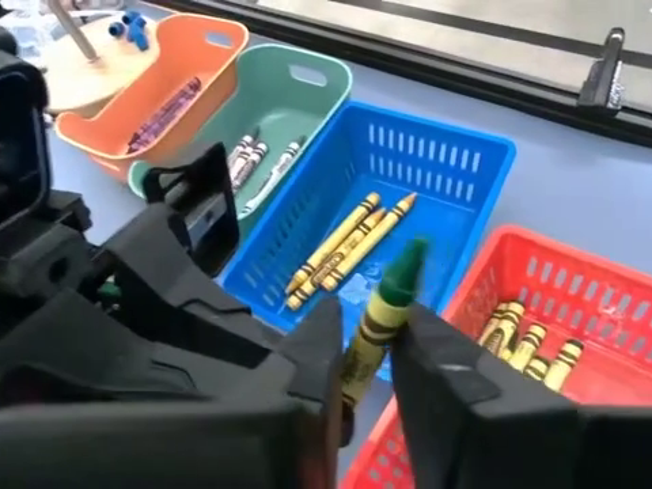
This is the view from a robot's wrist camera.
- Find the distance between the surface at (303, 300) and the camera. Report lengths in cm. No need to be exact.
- 28cm
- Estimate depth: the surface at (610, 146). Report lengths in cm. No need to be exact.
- 30cm
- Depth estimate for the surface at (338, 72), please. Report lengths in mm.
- 309mm
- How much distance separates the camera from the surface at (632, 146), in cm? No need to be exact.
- 29cm
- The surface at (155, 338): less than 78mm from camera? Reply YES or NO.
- NO
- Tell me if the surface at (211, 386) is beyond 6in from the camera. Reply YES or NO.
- NO
